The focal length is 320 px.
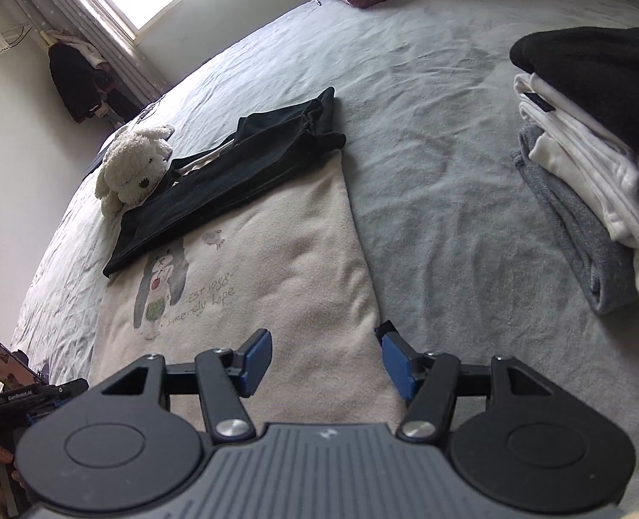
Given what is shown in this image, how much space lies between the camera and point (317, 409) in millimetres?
170

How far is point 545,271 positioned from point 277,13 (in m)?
2.479

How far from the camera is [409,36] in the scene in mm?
383

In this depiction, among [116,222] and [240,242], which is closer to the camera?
[240,242]

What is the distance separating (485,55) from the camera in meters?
0.281

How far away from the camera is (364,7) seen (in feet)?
1.996

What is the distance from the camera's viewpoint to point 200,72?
43.67 inches

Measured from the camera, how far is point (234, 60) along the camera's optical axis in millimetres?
867

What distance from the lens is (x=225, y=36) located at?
1889 mm

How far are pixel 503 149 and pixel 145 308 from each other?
1.264 ft

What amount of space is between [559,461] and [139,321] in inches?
14.53

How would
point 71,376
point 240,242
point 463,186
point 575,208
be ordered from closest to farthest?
point 575,208
point 463,186
point 240,242
point 71,376

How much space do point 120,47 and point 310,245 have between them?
103.17 inches

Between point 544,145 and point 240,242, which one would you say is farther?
point 240,242

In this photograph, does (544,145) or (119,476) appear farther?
(544,145)

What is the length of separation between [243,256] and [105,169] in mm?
441

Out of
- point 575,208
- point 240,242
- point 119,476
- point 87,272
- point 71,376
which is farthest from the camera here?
point 87,272

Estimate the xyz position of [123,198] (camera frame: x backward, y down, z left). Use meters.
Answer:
(-0.524, -0.117, 0.380)

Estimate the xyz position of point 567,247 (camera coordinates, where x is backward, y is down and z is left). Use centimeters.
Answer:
(-14.3, -0.7, -14.4)

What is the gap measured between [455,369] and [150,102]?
278.1cm

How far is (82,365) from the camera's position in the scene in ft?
1.117

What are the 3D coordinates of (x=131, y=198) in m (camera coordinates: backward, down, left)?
(-0.523, -0.116, 0.360)

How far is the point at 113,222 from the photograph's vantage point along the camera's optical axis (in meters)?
0.562
